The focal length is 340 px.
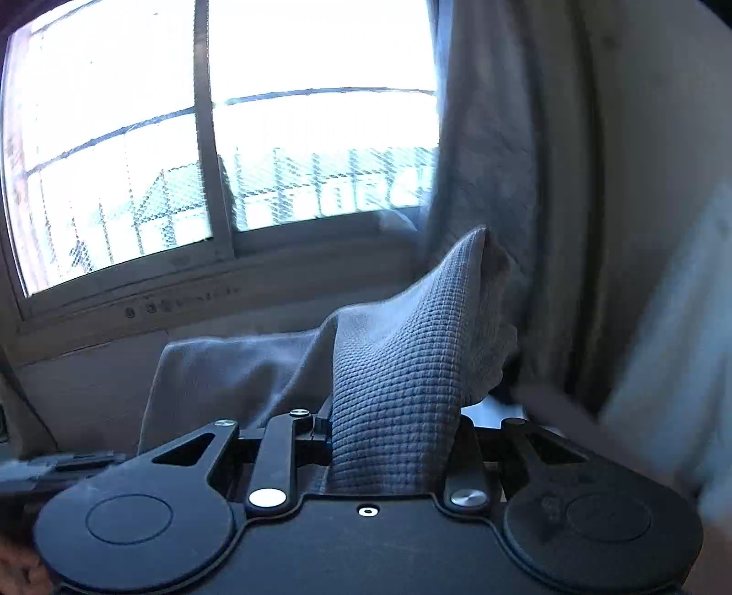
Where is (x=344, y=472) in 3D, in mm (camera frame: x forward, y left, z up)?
(84, 6, -41)

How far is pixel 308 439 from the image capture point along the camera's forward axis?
89 millimetres

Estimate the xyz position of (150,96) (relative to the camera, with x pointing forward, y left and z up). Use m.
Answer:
(0.602, 0.544, 0.551)

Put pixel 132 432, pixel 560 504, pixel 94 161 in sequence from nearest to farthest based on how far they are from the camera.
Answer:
pixel 560 504 < pixel 94 161 < pixel 132 432

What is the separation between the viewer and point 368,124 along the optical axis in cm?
83.6

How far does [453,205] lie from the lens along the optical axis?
0.86m

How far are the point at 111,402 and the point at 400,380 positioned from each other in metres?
1.04

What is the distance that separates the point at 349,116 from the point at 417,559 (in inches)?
37.86

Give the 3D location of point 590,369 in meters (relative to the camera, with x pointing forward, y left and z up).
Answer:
(0.914, -0.708, -0.167)

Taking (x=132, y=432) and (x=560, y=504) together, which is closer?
(x=560, y=504)

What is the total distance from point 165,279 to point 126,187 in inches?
10.61

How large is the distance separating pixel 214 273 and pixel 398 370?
80.6 centimetres

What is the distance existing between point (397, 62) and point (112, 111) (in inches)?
31.08

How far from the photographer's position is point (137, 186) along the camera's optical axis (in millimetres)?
684

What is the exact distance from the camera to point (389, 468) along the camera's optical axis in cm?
7.7

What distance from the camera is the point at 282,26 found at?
25.33 inches

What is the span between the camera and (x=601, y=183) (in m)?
0.78

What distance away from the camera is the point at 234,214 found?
81.0cm

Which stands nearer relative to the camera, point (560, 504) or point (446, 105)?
point (560, 504)

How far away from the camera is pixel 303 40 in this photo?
680 millimetres

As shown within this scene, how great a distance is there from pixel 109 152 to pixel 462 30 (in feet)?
3.24

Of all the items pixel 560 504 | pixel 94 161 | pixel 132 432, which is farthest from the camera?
pixel 132 432
